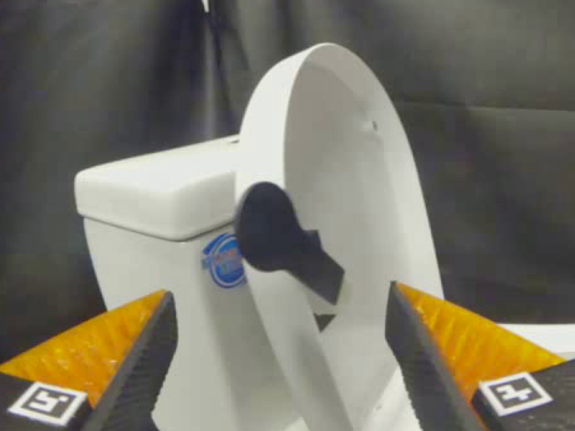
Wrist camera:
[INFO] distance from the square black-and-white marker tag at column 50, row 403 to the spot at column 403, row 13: 31.0 in
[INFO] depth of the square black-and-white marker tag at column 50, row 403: 3.0 in
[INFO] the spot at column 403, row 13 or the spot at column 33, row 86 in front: the spot at column 33, row 86
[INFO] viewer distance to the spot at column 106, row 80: 21.1 in
